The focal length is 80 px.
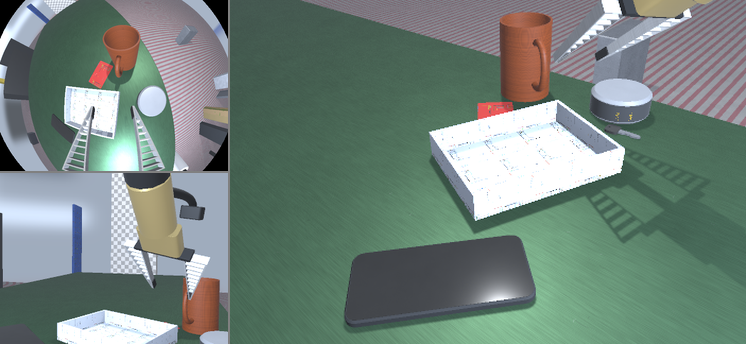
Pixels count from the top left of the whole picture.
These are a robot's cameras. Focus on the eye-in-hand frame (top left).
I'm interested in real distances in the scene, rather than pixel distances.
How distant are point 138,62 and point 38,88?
0.605 meters

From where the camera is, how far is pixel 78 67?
277mm

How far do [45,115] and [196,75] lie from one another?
5.538ft

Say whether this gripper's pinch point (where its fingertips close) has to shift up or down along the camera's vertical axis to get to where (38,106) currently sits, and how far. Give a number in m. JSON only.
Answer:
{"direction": "down", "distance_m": 0.097}

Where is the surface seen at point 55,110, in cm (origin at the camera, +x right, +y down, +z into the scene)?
(-28.0, 12.2, 27.7)

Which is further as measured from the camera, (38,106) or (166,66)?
(166,66)

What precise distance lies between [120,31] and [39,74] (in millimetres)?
563

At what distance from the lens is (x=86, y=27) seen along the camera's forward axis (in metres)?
0.310

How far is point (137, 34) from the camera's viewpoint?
5.23 inches

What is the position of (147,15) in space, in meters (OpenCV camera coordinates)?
(0.629, -1.329, 0.918)

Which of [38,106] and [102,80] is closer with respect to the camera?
[102,80]

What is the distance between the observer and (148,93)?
184mm

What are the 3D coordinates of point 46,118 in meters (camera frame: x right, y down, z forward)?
(-0.379, 0.185, 0.287)

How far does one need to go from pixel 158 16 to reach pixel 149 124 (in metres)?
1.774

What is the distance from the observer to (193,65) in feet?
2.220

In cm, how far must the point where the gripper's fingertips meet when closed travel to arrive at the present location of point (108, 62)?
17.3

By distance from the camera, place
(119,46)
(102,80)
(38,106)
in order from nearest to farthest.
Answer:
1. (119,46)
2. (102,80)
3. (38,106)

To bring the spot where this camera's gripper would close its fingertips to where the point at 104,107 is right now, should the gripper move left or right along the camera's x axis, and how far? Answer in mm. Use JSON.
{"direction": "left", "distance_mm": 27}

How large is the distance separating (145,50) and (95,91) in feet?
0.746

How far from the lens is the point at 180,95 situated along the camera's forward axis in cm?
68.9

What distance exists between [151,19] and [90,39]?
4.504 ft

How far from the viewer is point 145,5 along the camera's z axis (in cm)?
96.8

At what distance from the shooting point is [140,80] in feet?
0.743

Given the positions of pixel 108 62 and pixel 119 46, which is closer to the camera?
pixel 119 46

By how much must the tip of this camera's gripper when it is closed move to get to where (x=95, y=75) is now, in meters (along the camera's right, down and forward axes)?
(-0.063, -0.072, 0.127)

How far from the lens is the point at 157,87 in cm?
18.2

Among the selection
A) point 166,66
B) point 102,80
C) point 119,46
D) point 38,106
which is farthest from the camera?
point 166,66
